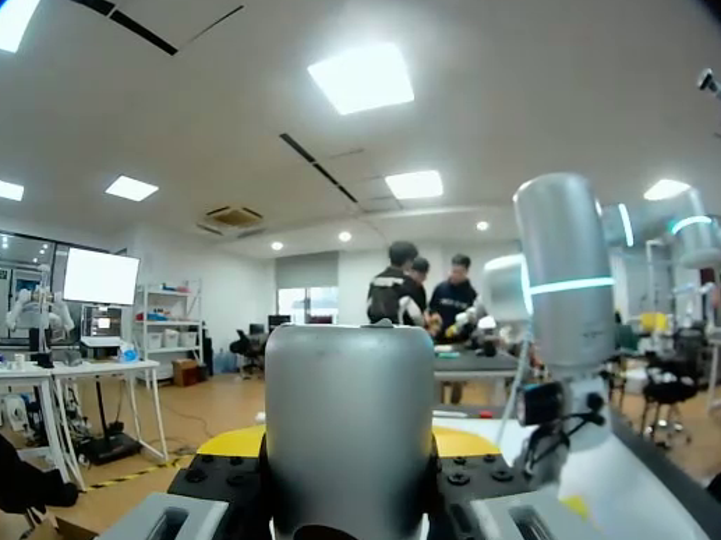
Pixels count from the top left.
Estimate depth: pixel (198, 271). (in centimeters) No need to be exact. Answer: 472 centimeters from the camera.
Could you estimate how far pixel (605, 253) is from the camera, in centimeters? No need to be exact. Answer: 22 centimeters from the camera.
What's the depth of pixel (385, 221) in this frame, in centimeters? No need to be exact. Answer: Its depth is about 442 centimeters.
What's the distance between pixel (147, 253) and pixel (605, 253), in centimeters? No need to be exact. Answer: Best guess: 522 centimeters.
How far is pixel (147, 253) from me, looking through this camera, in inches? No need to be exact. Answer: Around 153 inches.
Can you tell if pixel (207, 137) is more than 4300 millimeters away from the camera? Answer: no
